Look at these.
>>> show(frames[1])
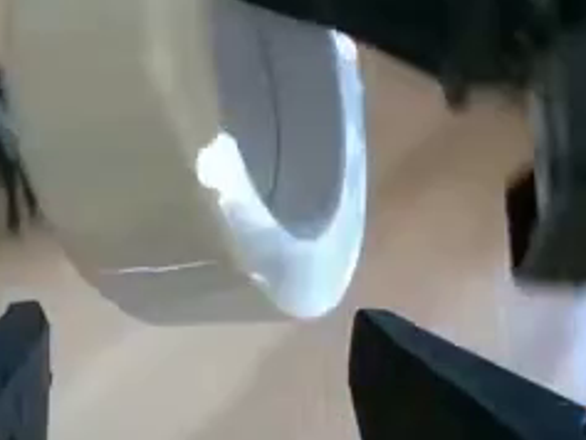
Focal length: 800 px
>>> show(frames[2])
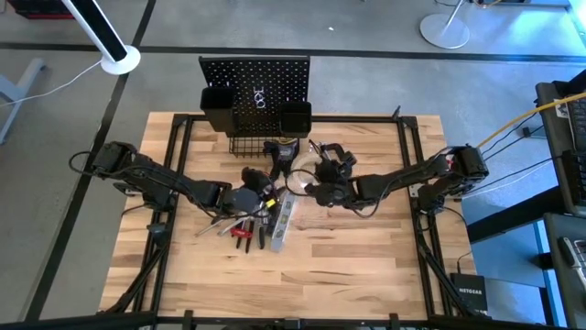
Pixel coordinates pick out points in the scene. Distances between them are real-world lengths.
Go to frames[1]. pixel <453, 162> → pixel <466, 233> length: 0.06m
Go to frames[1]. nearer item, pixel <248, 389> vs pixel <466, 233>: Pixel <248, 389>
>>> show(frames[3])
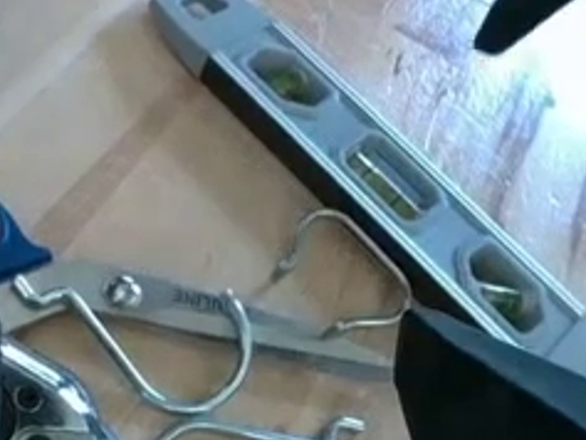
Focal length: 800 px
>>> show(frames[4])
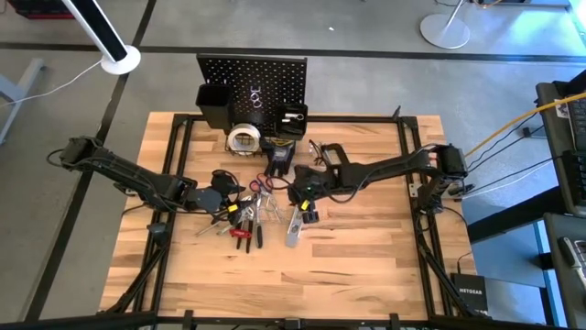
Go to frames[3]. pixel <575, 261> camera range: 0.34m
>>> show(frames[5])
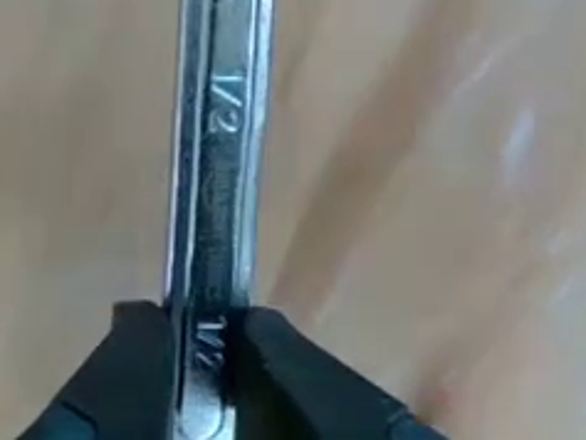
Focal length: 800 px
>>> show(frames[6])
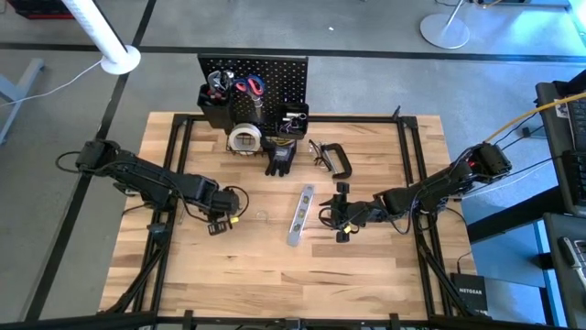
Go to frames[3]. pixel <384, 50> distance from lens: 0.37m
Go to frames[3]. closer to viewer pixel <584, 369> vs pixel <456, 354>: Pixel <456, 354>
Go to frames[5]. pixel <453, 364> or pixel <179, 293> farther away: Pixel <453, 364>
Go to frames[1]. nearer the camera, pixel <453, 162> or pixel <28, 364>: Pixel <28, 364>
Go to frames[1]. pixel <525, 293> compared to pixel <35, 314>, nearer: Pixel <35, 314>
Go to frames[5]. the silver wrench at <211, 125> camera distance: 0.10m
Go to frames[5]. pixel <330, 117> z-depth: 0.12m
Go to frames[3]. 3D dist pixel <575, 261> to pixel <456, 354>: 0.26m
